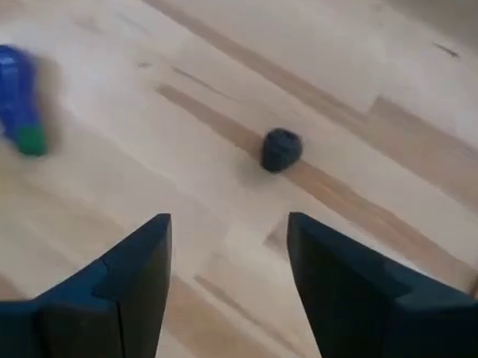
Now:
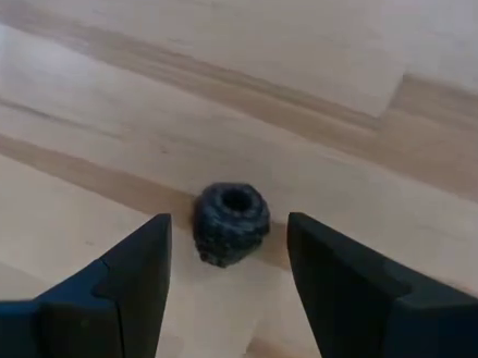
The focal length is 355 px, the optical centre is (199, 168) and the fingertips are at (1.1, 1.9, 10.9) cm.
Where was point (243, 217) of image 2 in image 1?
[292, 142]
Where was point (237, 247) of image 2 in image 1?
[285, 160]
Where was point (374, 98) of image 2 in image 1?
[363, 105]
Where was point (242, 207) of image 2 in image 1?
[292, 138]
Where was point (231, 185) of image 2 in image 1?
[286, 130]
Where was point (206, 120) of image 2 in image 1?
[275, 96]
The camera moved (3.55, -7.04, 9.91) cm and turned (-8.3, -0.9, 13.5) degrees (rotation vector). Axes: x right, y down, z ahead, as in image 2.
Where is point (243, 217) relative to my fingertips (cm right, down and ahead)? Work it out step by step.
In image 1: (292, 142)
Lens distortion: small
Without the rotation = (292, 142) rotated by (8.3, 0.9, -13.5) degrees = (285, 67)
Shift in y = 67 − 217 = -150 px
Pixels from centre = 67 − 168 = -101 px
Depth = (focal length × move down − pixels from centre × move ahead) / shift = (355 × (-7.04) − (-101) × 9.91) / (-150) = (-2499.2 − (-1000.91)) / (-150) = -1498.29 / (-150) = 10.0 cm
Right of the camera = (x − centre x) × depth / focal length = (243 − 199) × 10.0 / 355 = 1.2 cm
Down from the camera = (y − centre y) × depth / focal length = (217 − 168) × 10.0 / 355 = 1.4 cm
From the fingertips = (right, down, depth) − fingertips = (1.2, 1.4, 10.0) − (1.1, 1.9, 10.9) = (0.1, -0.5, -0.9) cm
Between the fingers? yes
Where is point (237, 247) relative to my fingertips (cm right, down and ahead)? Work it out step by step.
In image 1: (285, 160)
Lens distortion: small
Without the rotation = (285, 160) rotated by (8.3, 0.9, -13.5) degrees = (282, 87)
Shift in y = 87 − 247 = -160 px
Pixels from centre = 87 − 168 = -81 px
Depth = (focal length × move down − pixels from centre × move ahead) / shift = (355 × (-7.04) − (-81) × 9.91) / (-160) = (-2499.2 − (-802.71)) / (-160) = -1696.49 / (-160) = 10.6 cm
Right of the camera = (x − centre x) × depth / focal length = (237 − 199) × 10.6 / 355 = 1.1 cm
Down from the camera = (y − centre y) × depth / focal length = (247 − 168) × 10.6 / 355 = 2.4 cm
From the fingertips = (right, down, depth) − fingertips = (1.1, 2.4, 10.6) − (1.1, 1.9, 10.9) = (0.0, 0.5, -0.3) cm
Between the fingers? yes
